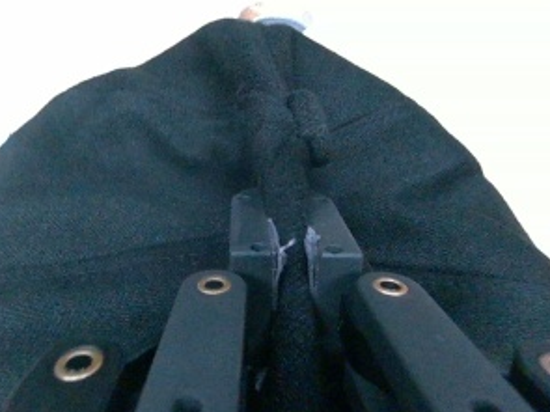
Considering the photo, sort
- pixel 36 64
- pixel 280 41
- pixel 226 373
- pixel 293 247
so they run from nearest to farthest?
pixel 226 373, pixel 293 247, pixel 280 41, pixel 36 64

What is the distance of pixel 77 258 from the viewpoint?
0.112m

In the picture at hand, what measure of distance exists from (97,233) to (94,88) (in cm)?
7.6

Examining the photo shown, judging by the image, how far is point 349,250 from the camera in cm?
8.1

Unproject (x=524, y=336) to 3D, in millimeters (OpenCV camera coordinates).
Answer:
(55, 29, 95)

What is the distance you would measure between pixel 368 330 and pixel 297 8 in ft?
0.866

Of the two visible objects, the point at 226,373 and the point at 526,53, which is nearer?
the point at 226,373

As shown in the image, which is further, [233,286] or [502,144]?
[502,144]

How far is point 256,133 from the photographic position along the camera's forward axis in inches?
4.88

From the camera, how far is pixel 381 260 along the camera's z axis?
112 mm

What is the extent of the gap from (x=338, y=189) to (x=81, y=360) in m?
0.093

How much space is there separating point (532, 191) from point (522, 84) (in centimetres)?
7.5

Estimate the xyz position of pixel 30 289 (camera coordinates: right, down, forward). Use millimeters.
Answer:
(-65, 23, 103)

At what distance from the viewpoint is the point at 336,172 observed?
137 millimetres

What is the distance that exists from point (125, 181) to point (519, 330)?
121mm

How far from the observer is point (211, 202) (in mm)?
131

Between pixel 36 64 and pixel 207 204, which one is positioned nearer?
pixel 207 204

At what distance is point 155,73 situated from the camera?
0.170 meters

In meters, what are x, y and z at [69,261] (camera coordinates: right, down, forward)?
(-0.058, 0.016, 0.110)

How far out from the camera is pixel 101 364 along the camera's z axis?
0.056m

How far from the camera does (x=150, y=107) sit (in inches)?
6.28

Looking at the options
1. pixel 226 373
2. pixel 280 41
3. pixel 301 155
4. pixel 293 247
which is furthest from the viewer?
pixel 280 41

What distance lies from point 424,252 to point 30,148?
5.54 inches
